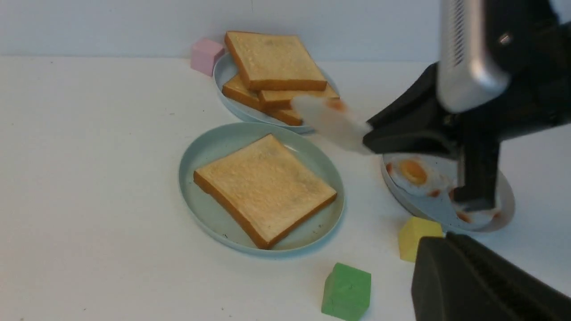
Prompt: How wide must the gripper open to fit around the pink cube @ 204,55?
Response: 3.8 cm

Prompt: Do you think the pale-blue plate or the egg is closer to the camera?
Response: the egg

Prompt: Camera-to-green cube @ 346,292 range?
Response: 35.0 cm

